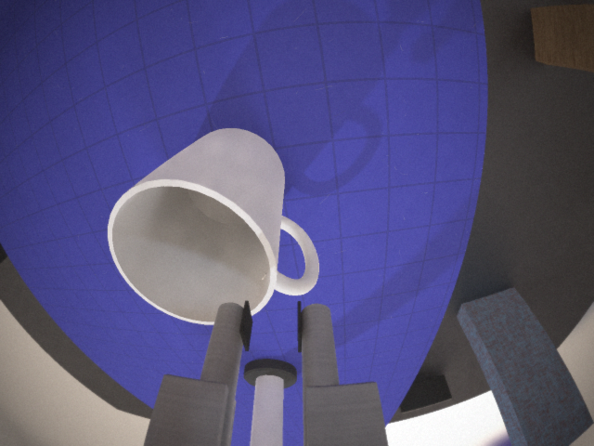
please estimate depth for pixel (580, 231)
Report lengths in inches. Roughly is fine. 47 in
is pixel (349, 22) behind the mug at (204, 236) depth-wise Nope
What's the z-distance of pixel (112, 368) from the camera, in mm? 447 mm
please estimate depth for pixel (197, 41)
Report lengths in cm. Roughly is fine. 15 cm
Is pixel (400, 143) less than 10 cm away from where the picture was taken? Nope
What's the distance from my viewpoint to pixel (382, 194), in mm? 222 mm
